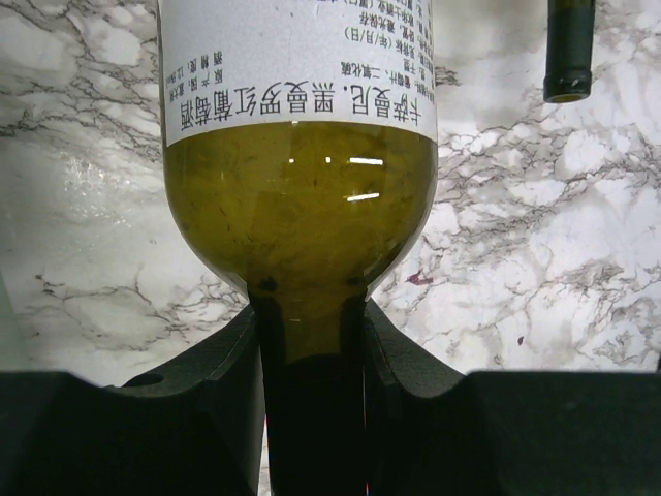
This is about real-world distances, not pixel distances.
The straight-line distance between the spot at [555, 319] and the spot at [350, 473] is 15.4 inches.
The straight-line distance between the spot at [1, 267] and the spot at [200, 370] is 8.8 inches.
The straight-line distance between the spot at [224, 202] and the spot at [534, 39] is 15.7 inches.
From the lens, the spot at [224, 202] is about 3.4 inches away.
